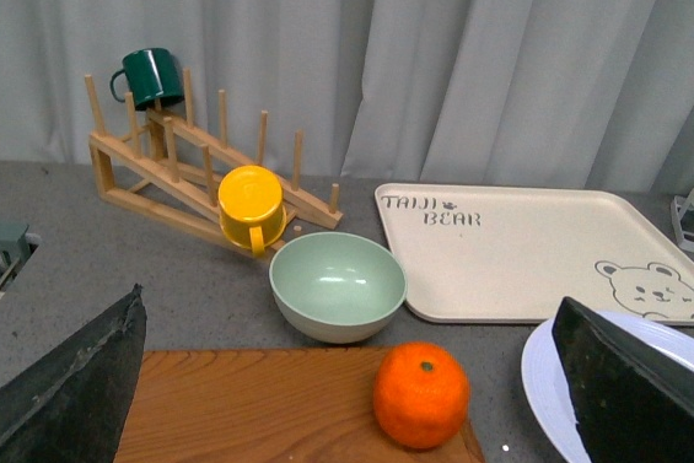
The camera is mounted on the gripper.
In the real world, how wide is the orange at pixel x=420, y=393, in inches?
roughly 2.8 inches

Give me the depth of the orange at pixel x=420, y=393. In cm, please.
roughly 35.2 centimetres

